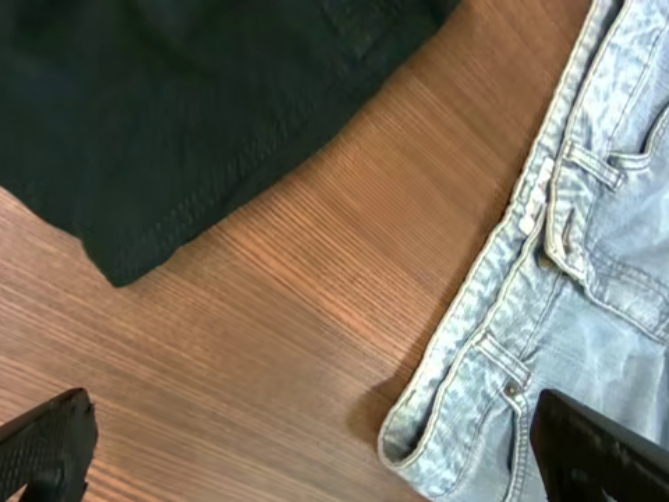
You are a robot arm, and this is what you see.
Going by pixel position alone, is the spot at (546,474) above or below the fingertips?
below
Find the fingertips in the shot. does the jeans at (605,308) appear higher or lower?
higher
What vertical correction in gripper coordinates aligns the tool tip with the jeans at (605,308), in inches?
down 3.9
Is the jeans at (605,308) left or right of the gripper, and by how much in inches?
right 7.8
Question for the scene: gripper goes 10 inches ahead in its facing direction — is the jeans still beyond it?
no
